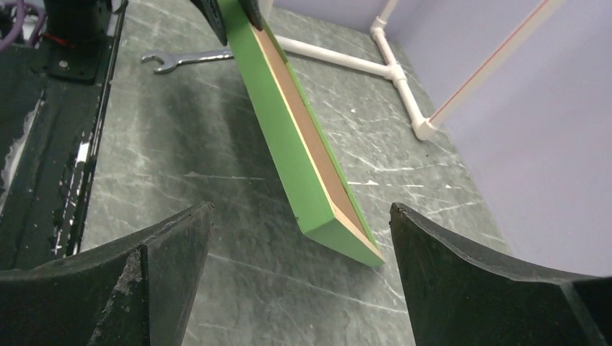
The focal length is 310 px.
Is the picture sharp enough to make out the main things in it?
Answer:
Yes, it's a little soft, but the main shapes are clear and evenly lit.
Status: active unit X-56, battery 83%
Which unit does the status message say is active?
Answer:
The active unit is X-56.
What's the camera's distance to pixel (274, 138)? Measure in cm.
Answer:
approx. 18 centimeters
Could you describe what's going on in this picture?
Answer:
A long green box-like object with a brown inner face is tilted over a grey, marble-patterned surface, with two dark gripper fingers in the foreground. A metal wrench and some white pipes lie behind it, next to a pale wall. On the left there is dark equipment with some cables.
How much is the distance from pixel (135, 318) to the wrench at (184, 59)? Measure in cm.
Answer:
approx. 54 centimeters
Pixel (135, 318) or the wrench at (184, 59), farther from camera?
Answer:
the wrench at (184, 59)
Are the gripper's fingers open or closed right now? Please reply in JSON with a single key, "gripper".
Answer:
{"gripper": "open"}
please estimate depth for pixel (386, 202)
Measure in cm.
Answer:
approx. 55 centimeters
